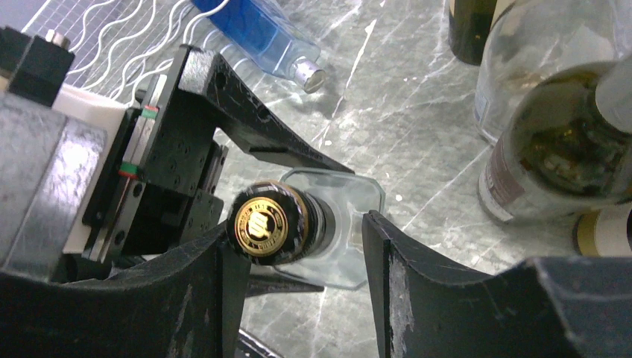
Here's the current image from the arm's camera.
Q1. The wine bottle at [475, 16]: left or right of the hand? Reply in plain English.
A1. From the hand's current position, the wine bottle at [475, 16] is to the right.

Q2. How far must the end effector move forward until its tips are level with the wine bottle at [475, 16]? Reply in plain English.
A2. The axial distance from the jaws to the wine bottle at [475, 16] is 22.1 centimeters.

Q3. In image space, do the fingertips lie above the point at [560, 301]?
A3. Yes.

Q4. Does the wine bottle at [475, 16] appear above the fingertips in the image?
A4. Yes.

